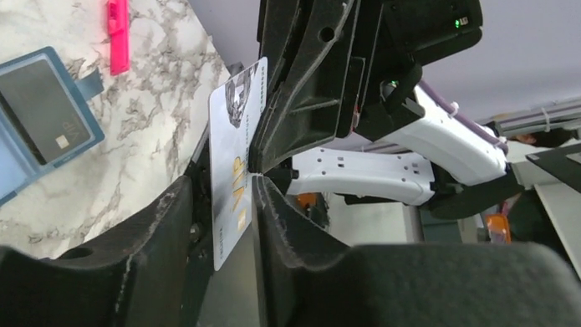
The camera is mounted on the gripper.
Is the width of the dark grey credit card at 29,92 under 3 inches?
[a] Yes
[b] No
a
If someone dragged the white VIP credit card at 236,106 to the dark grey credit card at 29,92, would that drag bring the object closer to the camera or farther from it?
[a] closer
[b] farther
b
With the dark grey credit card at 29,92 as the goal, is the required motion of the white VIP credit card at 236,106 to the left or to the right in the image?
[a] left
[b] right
a
